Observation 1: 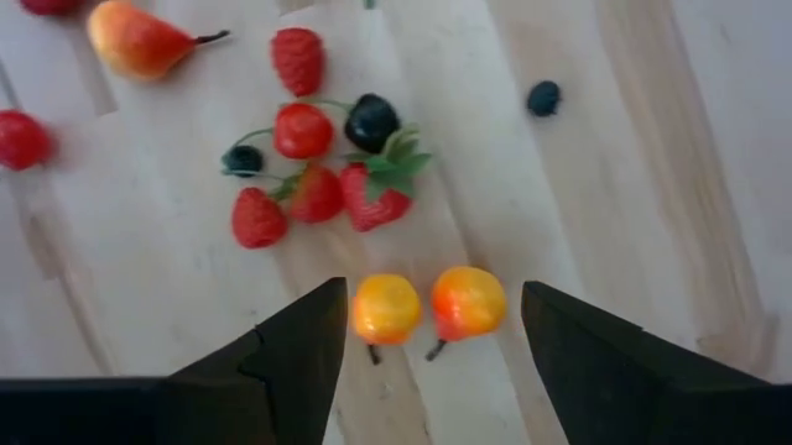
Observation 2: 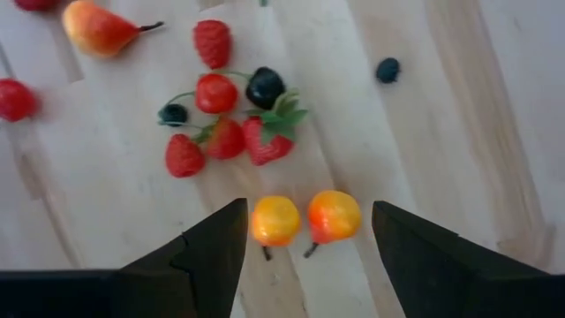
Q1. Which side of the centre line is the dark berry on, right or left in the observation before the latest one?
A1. right

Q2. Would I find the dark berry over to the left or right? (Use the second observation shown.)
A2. right

